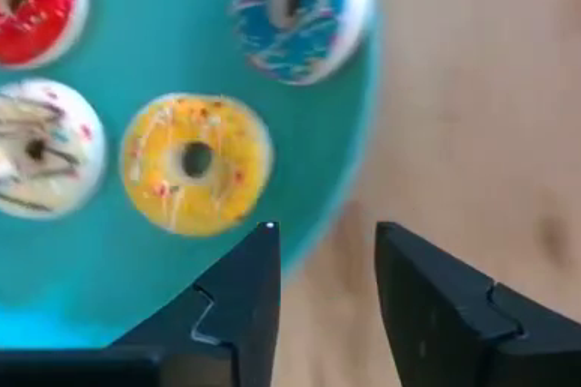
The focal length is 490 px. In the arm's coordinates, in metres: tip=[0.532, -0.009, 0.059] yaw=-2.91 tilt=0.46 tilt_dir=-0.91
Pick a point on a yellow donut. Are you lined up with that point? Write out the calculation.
Yellow donut: at (197, 146)
Spot straight below the gripper: (355, 231)
Error right in the picture ~ -0.049 m
Error up in the picture ~ 0.028 m
Picture right, in the arm's axes = (cos(yaw), sin(yaw)) = (cos(-2.91), sin(-2.91)) = (-0.973, -0.230)
Picture up, in the arm's axes = (-sin(yaw), cos(yaw)) = (0.230, -0.973)
Move = error right * picture right + error up * picture up = -0.049 * (-0.973, -0.230) + 0.028 * (0.230, -0.973) = (0.054, -0.016) m
New position = tip + move = (0.532, -0.009) + (0.054, -0.016) = (0.586, -0.025) m
Length of the move = sqrt(0.054**2 + (-0.016)**2) = 0.056 m
Lined up (within 0.02 m)? 0.056 >= 0.02, so no
